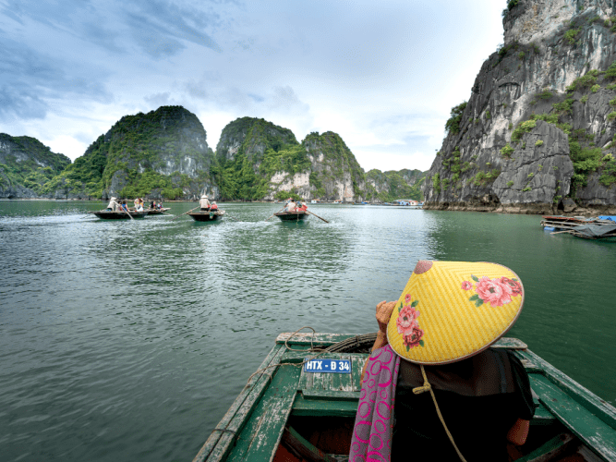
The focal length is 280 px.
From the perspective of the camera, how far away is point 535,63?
2021 inches

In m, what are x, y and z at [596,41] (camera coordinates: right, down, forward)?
(46.90, -30.86, 45.46)

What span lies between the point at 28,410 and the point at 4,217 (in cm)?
3852

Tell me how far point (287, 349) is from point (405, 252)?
1181 centimetres

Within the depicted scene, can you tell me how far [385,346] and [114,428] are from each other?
3.70 metres

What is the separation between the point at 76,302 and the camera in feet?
23.0

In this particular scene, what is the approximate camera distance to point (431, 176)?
227 feet

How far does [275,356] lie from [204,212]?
25.8m

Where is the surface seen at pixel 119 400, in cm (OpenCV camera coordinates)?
(-256, 231, 379)

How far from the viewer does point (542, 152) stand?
45.0 metres

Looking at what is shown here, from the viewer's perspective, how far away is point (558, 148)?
4332 cm

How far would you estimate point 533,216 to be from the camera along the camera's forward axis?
41050 millimetres

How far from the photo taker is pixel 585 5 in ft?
158

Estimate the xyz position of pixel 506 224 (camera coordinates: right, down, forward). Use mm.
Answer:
(20246, -593, 28452)

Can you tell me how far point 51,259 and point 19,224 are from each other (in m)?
17.7

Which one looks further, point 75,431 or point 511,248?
point 511,248

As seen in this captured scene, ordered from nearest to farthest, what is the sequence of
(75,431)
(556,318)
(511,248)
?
(75,431)
(556,318)
(511,248)

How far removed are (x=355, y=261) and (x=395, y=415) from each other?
10.6m

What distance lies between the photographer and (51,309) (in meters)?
6.60

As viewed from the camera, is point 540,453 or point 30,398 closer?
point 540,453

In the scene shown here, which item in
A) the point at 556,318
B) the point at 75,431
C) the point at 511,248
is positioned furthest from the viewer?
the point at 511,248

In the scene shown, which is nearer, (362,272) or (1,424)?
(1,424)

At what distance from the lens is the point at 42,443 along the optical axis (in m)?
3.16
